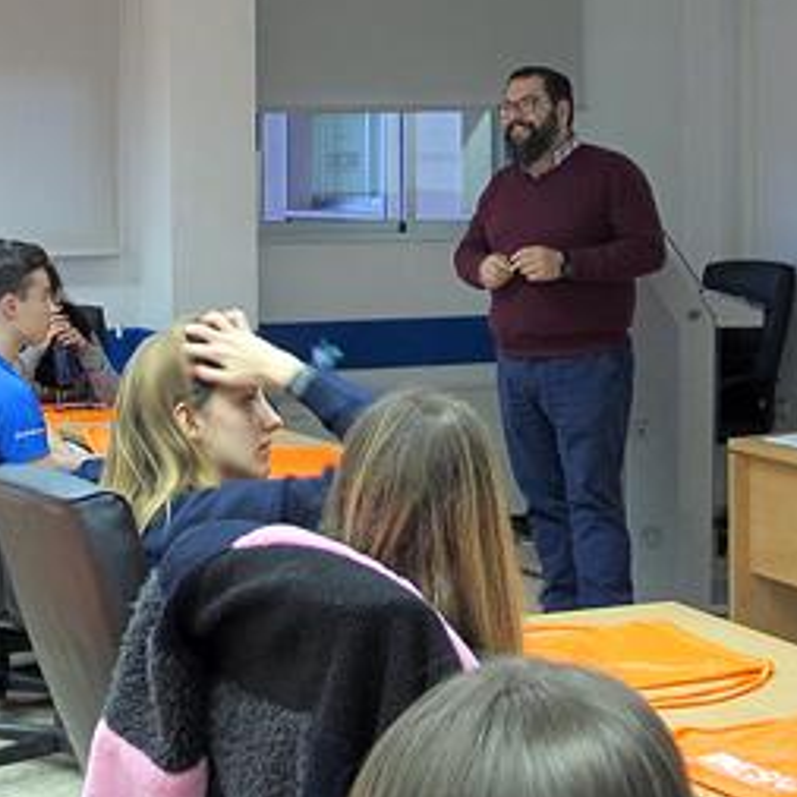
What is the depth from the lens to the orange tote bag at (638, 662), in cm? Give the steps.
Opposite edges: (525, 633), (773, 671)
Physical size across the line of sight ≈ 37.2 cm
Size in the image = sqrt((773 - 525)^2 + (671 - 633)^2) = 251 px
Focal length ≈ 2090 px
Depth = focal length * physical size / size in the image = 2090 * 37.2 / 251 = 309.8 cm
